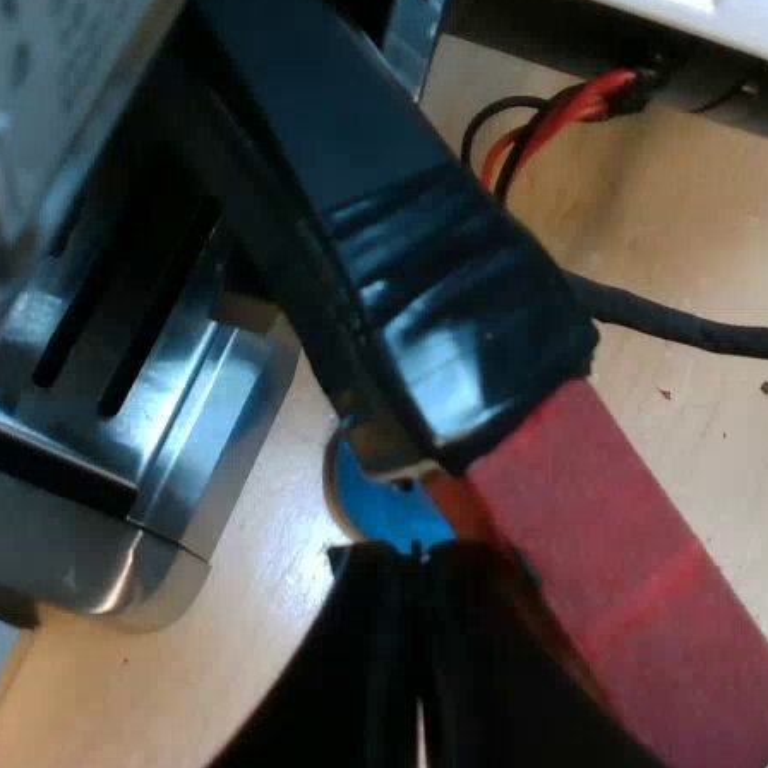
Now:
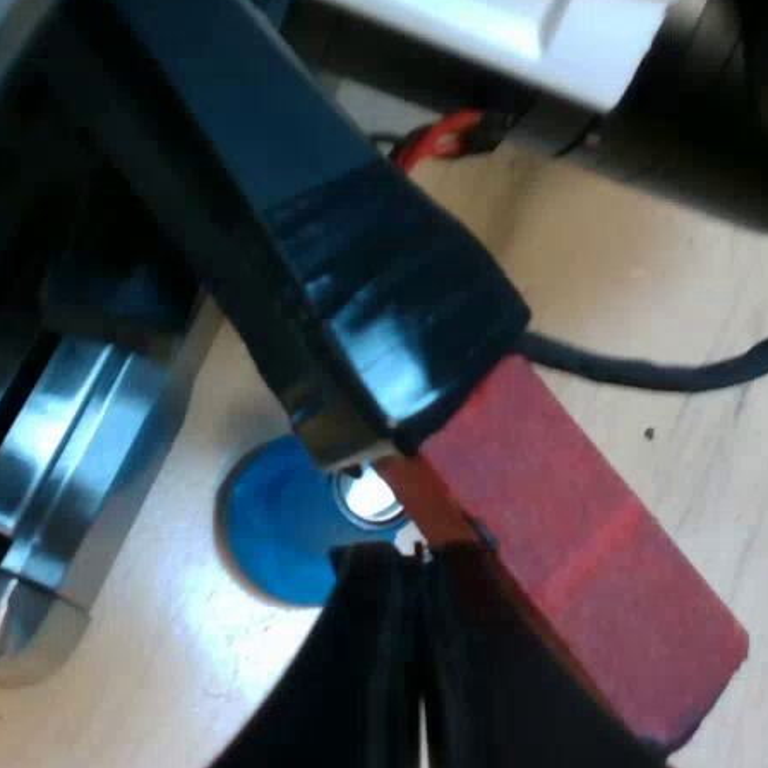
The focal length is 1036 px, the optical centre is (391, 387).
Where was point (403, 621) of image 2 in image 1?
on the gripper
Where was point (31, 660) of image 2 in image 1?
[156, 608]
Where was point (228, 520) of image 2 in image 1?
[338, 475]
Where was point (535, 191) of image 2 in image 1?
[645, 138]
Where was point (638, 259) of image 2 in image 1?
[754, 207]
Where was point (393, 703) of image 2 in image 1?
on the gripper
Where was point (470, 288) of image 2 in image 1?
moved
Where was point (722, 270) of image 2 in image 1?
out of view
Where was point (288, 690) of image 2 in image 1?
on the gripper
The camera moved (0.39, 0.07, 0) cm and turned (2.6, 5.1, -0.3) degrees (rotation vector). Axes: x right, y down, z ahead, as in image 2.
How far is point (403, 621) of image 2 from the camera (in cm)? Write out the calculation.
Same point in image 1: it moves with the camera, so can't triangulate
Estimated depth ≈ 9.6 cm
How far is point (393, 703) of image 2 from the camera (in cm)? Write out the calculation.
Same point in image 1: it moves with the camera, so can't triangulate
Estimated depth ≈ 8.3 cm
